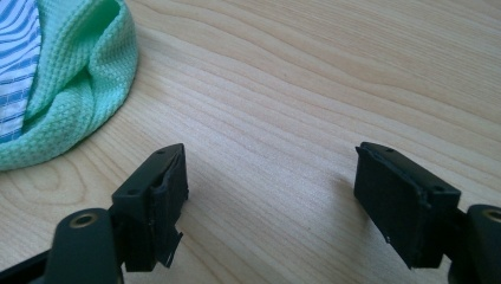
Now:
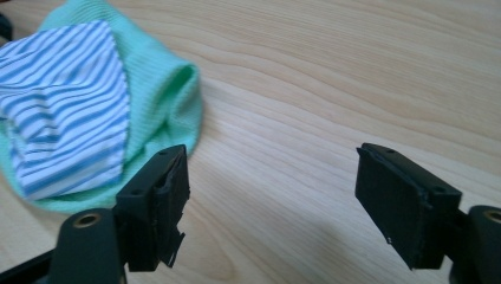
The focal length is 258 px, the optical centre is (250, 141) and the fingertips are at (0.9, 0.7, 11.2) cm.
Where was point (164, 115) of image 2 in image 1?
[82, 60]
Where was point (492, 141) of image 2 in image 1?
[454, 109]
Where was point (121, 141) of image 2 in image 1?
[23, 89]
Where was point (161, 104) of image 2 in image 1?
[77, 46]
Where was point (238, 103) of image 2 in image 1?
[181, 57]
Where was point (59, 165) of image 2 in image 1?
out of view
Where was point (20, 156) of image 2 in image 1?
out of view
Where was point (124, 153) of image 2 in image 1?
[27, 103]
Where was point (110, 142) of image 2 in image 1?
[7, 89]
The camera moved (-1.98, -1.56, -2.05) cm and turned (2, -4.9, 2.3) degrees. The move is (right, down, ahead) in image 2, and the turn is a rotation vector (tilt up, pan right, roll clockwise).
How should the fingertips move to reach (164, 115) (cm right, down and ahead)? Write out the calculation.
Same point in image 1: (82, 60)
Lens distortion: small
With the camera's turn undone = (82, 60) rotated by (-2, 4.9, -2.3) degrees = (111, 79)
Shift in x = 111 − 164 = -53 px
Pixels from centre = 111 − 250 = -139 px
Depth = (focal length × move right − pixels from centre × move ahead) / shift = (258 × (-1.98) − (-139) × (-2.05)) / (-53) = (-510.84 − 284.95) / (-53) = -795.79 / (-53) = 15.0 cm
Right of the camera = (x − centre x) × depth / focal length = (164 − 250) × 15.0 / 258 = -5.0 cm
Down from the camera = (y − centre y) × depth / focal length = (115 − 141) × 15.0 / 258 = -1.5 cm
Offset = (right, down, depth) − fingertips = (-5.0, -1.5, 15.0) − (0.9, 0.7, 11.2) = (-5.9, -2.2, 3.8) cm
Between the fingers? no
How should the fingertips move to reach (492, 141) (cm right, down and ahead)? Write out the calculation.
Same point in image 1: (454, 109)
Lens distortion: small
With the camera's turn undone = (454, 109) rotated by (-2, 4.9, -2.3) degrees = (490, 107)
Shift in y = 107 − 141 = -34 px
Pixels from centre = 107 − 141 = -34 px
Depth = (focal length × move down − pixels from centre × move ahead) / shift = (258 × (-1.56) − (-34) × (-2.05)) / (-34) = (-402.48 − 69.7) / (-34) = -472.18 / (-34) = 13.9 cm
Right of the camera ≈ 13.2 cm
Down from the camera ≈ 0.0 cm
Offset = (right, down, depth) − fingertips = (13.2, 0.0, 13.9) − (0.9, 0.7, 11.2) = (12.3, -0.7, 2.7) cm
Between the fingers? no
